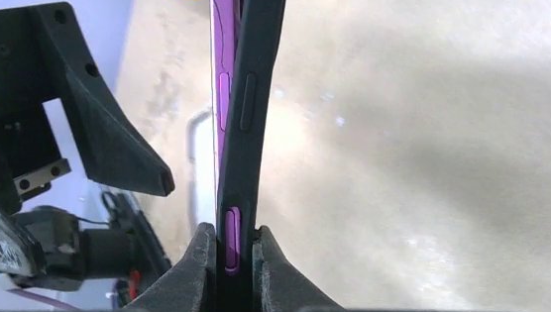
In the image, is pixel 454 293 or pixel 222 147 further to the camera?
pixel 454 293

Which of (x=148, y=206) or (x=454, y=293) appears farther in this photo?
(x=148, y=206)

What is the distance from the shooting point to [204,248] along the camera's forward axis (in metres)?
0.115

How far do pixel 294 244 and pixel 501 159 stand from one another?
14.9 centimetres

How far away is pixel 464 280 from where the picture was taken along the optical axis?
8.15 inches

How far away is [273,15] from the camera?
122 millimetres

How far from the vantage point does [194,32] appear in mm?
460

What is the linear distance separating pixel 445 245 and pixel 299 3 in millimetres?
201

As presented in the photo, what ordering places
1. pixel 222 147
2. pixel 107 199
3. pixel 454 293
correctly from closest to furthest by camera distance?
pixel 222 147, pixel 454 293, pixel 107 199

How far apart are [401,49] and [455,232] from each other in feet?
0.343

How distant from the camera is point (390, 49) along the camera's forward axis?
0.256 m

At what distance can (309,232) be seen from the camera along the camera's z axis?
294mm

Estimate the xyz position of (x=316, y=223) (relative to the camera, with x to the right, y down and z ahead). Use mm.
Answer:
(27, 46, 290)

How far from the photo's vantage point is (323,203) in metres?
0.286

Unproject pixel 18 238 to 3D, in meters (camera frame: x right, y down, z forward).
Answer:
(-0.094, 0.030, 0.148)

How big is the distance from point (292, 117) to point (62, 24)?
16.3 centimetres

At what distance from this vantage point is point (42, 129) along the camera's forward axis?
24.0 centimetres

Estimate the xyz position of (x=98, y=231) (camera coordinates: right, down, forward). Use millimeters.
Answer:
(-213, 90, 496)

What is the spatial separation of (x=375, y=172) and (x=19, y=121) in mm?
204

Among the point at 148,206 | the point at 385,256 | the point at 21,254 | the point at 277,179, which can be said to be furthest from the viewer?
the point at 148,206

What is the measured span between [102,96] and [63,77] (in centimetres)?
2.6

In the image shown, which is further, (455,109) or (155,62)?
(155,62)

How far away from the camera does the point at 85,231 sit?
0.488 meters
